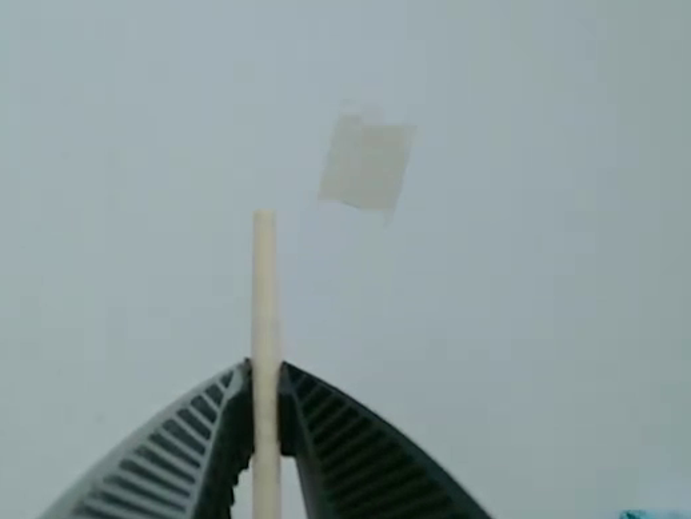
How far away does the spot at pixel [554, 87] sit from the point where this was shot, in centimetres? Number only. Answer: 36.1
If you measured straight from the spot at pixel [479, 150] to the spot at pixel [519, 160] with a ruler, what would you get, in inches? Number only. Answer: 1.0
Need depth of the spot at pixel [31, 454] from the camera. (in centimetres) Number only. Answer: 32.4
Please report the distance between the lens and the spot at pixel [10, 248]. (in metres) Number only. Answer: 0.296
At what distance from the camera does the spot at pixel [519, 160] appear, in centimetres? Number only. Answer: 36.3
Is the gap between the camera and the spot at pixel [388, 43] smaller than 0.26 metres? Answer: no
